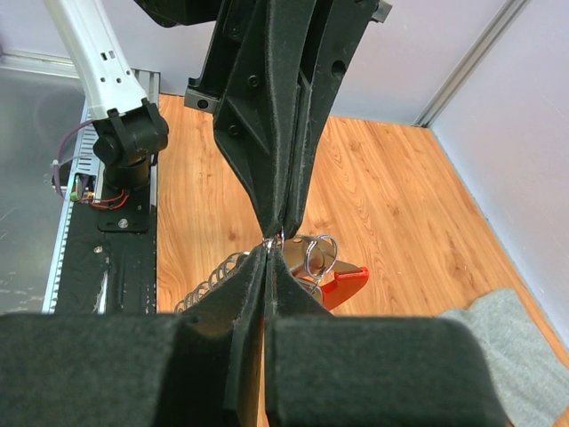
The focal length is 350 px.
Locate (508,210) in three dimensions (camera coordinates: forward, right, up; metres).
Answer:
(0.760, 0.504, 0.002)

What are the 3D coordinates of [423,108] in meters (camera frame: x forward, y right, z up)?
(0.969, 0.399, 0.288)

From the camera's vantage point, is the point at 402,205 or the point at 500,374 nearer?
the point at 500,374

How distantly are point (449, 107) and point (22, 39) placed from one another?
38.29 inches

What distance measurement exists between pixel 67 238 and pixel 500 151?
87.2cm

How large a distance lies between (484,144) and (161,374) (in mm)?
950

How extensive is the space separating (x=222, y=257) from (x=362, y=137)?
19.09 inches

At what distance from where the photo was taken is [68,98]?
2.065 feet

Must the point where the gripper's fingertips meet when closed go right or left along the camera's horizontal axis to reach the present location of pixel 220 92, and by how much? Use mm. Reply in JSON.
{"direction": "left", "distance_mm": 28}

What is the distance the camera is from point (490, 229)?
0.773 meters

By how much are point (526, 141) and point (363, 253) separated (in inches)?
17.69

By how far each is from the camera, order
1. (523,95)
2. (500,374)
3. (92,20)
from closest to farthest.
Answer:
1. (92,20)
2. (500,374)
3. (523,95)

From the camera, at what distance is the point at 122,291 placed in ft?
1.492

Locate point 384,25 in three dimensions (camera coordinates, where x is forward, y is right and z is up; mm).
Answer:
(748, 224, 405)

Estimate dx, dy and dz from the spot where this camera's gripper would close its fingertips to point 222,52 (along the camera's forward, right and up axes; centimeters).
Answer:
(2.9, -2.4, 10.2)

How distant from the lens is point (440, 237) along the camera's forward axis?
70.6 cm

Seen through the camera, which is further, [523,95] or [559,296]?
[523,95]

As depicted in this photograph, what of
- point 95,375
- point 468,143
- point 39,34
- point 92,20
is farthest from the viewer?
point 468,143

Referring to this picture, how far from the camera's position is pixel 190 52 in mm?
721

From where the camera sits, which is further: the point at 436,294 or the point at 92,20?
the point at 436,294

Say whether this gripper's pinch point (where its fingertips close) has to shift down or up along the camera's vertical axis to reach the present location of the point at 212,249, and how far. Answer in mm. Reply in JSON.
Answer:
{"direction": "down", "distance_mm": 39}

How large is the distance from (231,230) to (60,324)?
0.535m

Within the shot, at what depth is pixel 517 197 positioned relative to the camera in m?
0.742

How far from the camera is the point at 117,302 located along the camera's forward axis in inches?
17.50

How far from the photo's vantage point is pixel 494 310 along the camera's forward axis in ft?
1.951

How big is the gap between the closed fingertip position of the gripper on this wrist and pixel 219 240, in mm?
408

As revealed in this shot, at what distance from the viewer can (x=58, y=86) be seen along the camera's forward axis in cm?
63.8
